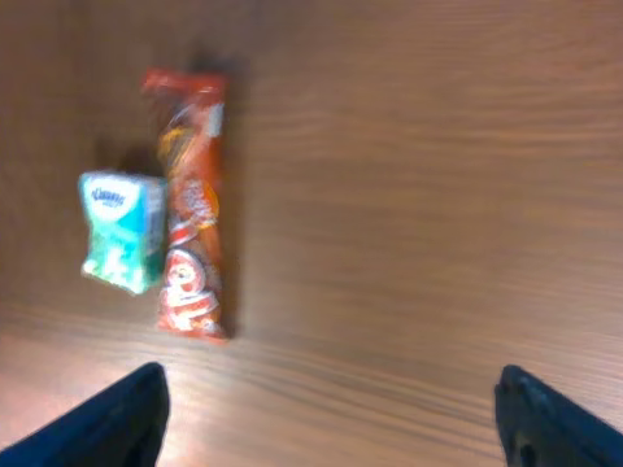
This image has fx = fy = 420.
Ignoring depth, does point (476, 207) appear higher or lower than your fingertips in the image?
Higher.
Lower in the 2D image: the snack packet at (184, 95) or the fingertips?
The fingertips.
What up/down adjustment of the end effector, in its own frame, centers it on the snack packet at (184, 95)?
Up: 42 millimetres.
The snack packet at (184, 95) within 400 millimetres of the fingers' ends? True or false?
True.
